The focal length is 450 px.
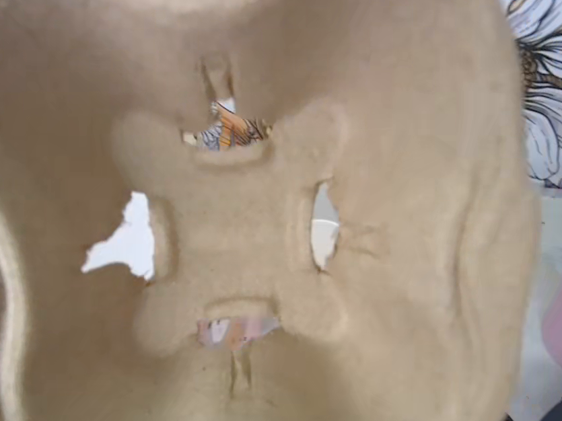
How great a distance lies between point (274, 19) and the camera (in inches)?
3.50

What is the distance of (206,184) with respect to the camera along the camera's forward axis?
4.67 inches

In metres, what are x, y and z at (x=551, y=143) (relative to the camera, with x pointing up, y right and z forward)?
(0.067, 0.321, 0.586)

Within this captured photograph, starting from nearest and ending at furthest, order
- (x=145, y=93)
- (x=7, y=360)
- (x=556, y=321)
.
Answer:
(x=7, y=360) < (x=145, y=93) < (x=556, y=321)

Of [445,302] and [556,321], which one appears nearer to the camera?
[445,302]

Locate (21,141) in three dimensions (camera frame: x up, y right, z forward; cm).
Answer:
(1.2, -5.0, 8.7)

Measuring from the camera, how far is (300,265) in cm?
12.4

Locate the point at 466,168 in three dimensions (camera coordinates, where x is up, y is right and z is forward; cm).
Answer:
(0.6, 3.5, 9.1)

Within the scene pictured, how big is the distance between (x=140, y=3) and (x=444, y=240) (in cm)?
7.0

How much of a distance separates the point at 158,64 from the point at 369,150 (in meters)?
0.050

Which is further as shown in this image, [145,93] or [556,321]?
[556,321]

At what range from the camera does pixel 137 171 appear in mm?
114

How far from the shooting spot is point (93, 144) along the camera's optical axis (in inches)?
4.09

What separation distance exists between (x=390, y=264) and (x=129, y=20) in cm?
7.2

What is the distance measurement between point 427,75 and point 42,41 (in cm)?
7.1

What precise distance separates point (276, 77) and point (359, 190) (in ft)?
0.109

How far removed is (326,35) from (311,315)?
63 millimetres

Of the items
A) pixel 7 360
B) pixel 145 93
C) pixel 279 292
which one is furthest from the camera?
pixel 279 292

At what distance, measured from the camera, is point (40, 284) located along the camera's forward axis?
85 mm

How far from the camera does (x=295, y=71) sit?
103mm

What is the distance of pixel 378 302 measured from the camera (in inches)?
4.36

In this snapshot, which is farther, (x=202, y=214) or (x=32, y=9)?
(x=202, y=214)

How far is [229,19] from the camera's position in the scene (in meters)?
0.086
